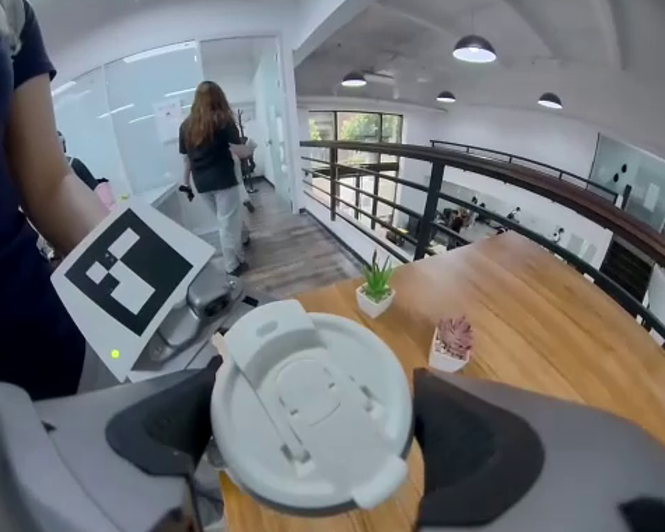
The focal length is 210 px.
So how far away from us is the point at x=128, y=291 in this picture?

Approximately 7.8 centimetres.

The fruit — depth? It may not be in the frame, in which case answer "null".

null

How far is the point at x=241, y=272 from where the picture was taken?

Approximately 179.9 centimetres.

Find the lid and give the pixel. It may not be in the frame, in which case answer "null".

x=310, y=405

